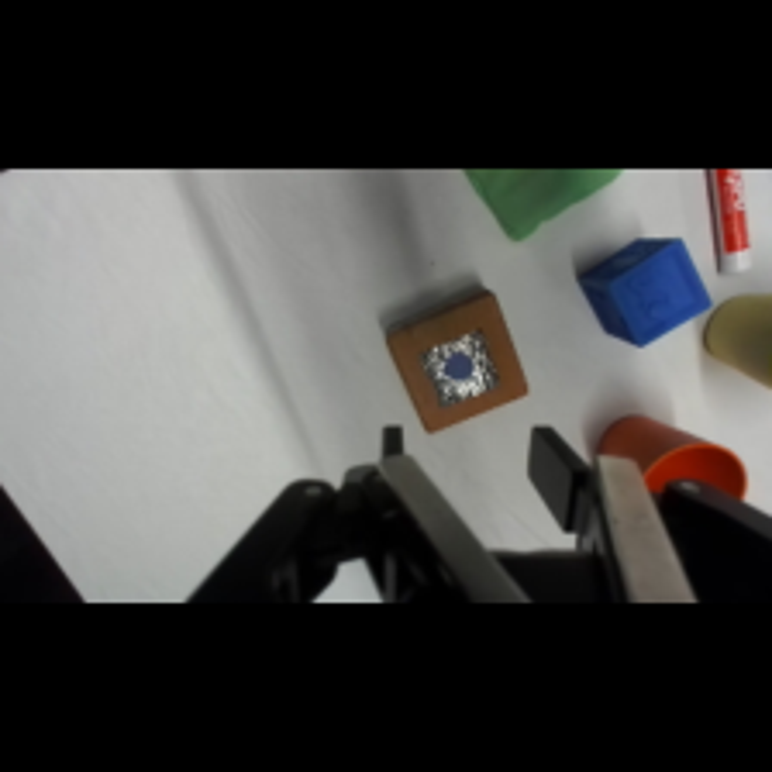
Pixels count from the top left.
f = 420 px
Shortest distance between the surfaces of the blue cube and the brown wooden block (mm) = 70
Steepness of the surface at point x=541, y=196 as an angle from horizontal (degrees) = 2
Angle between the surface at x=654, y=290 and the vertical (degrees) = 88
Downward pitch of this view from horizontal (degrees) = 74
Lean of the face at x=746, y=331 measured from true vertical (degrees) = 7
